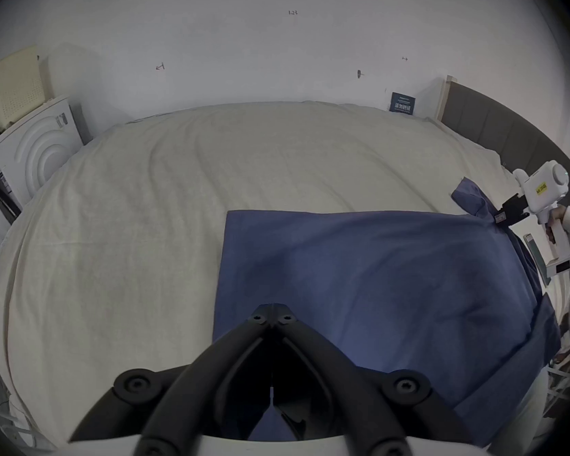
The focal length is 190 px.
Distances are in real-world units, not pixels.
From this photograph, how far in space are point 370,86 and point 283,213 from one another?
998 mm

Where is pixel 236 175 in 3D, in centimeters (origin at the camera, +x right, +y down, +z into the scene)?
(-8.3, -9.1, 32.0)

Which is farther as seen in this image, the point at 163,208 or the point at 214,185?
the point at 214,185

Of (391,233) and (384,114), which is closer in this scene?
(391,233)

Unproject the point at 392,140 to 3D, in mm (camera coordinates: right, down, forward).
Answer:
(321, -253, 483)

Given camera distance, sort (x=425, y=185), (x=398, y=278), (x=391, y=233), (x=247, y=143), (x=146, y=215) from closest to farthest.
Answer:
(x=398, y=278) < (x=391, y=233) < (x=146, y=215) < (x=425, y=185) < (x=247, y=143)

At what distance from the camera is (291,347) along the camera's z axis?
0.235 ft

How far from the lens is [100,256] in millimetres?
195

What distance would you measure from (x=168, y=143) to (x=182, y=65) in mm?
582

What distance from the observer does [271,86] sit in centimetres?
75.4

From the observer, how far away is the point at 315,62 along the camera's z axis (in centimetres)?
68.6

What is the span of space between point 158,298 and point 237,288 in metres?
0.093

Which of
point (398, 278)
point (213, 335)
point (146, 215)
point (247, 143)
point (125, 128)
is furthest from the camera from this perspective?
point (125, 128)

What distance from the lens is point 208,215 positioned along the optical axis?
255 millimetres

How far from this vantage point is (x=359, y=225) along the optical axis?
0.224 metres

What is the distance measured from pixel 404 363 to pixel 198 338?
19.7 cm

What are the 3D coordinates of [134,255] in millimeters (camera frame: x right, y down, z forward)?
(-198, 39, 204)

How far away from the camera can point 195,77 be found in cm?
66.3

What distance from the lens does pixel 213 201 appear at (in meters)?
0.274

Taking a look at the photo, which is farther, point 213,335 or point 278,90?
point 278,90

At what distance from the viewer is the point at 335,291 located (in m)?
0.177

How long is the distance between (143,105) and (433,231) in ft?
4.055

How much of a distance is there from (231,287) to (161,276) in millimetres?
89
